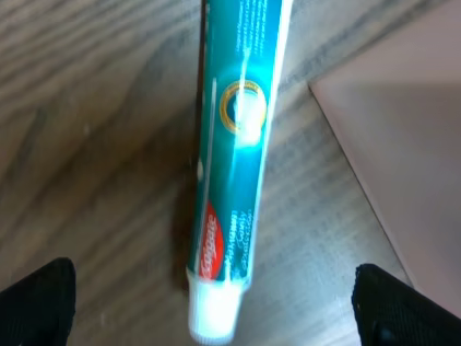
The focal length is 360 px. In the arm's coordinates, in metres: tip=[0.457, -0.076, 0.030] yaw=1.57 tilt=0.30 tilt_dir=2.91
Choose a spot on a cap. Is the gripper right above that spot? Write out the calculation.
Cap: at (214, 297)
Spot straight below the gripper: (210, 245)
Offset right in the image: about 0.001 m
Offset up in the image: about -0.019 m
Image right, in the arm's axes = (cos(yaw), sin(yaw)) = (cos(1.57), sin(1.57)) = (0.001, 1.000)
Image up, in the arm's axes = (-sin(yaw), cos(yaw)) = (-1.000, 0.001)
Move = offset right * image right + offset up * image up = 0.001 * (0.001, 1.000) + (-0.019) * (-1.000, 0.001) = (0.019, 0.001) m
Target = tip + move = (0.457, -0.076) + (0.019, 0.001) = (0.476, -0.075) m
Distance to move = sqrt(0.019^2 + 0.001^2) = 0.019 m
Lined up (within 0.02 m)? 0.019 < 0.02, so yes
